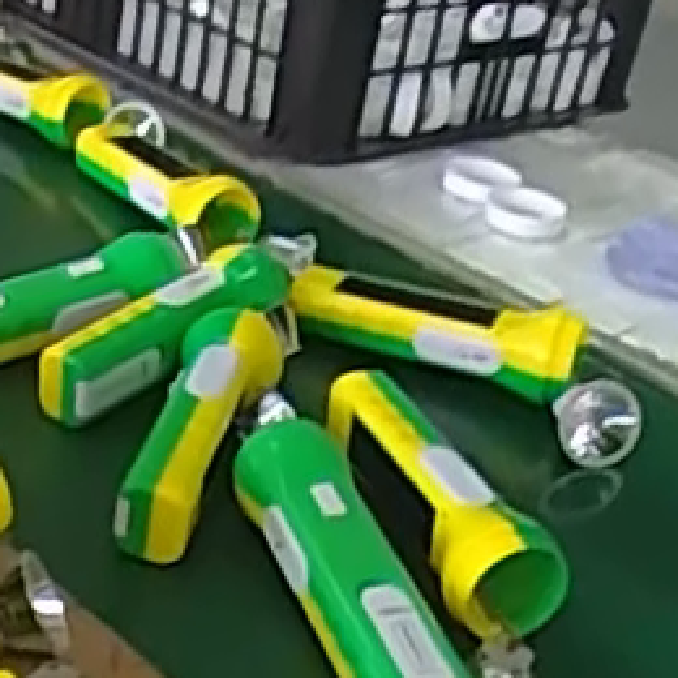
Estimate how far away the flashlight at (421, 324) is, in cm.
83.2
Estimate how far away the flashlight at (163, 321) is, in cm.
80.0
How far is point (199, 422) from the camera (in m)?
0.690
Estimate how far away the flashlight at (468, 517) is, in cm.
68.1
